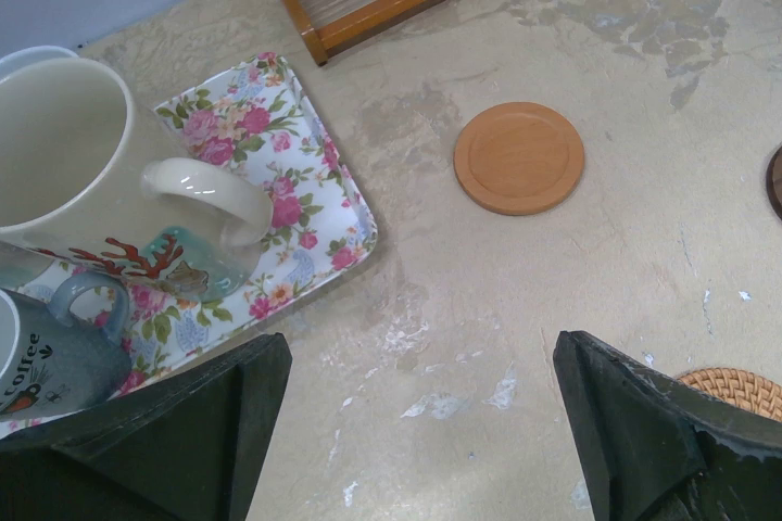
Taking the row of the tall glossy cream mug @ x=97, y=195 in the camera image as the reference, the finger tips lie below it.
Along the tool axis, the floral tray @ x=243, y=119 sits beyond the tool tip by 10.1 in.
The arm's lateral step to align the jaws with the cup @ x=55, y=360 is 8.0 in to the left.
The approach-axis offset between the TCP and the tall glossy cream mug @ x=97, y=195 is 2.9 in.
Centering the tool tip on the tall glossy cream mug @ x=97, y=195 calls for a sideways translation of 5.6 in to the left.
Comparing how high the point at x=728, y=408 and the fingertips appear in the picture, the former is lower.
